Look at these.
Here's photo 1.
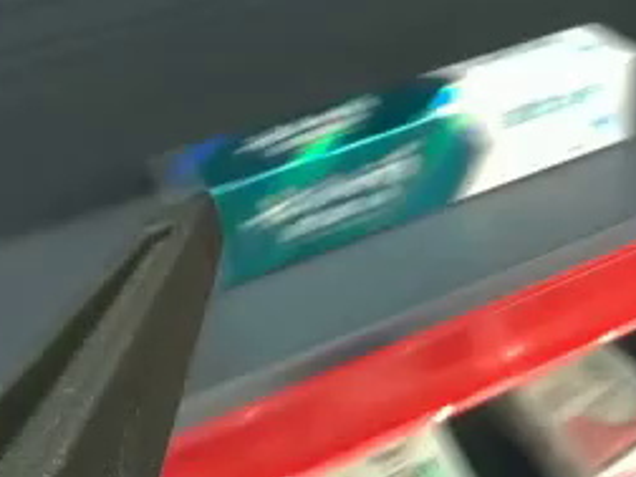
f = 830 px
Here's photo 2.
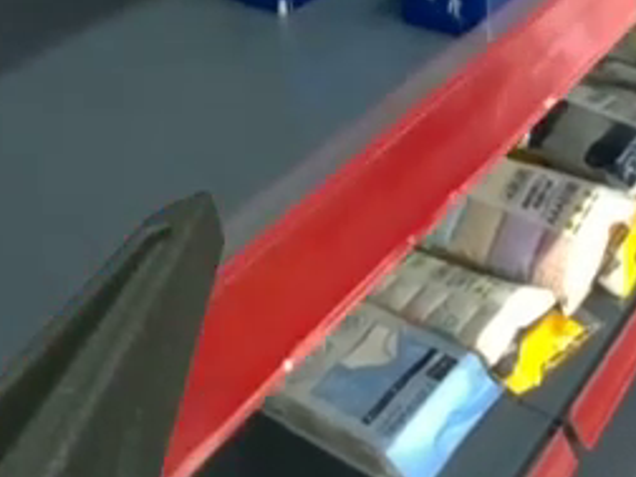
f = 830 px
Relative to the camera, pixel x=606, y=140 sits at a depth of 78.6 cm.
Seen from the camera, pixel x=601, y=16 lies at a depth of 37.8 cm.
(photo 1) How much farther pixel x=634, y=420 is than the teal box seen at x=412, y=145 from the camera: 34.6 cm.
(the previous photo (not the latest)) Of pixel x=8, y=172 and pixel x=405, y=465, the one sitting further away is pixel x=405, y=465.
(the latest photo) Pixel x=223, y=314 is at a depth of 24.9 cm.
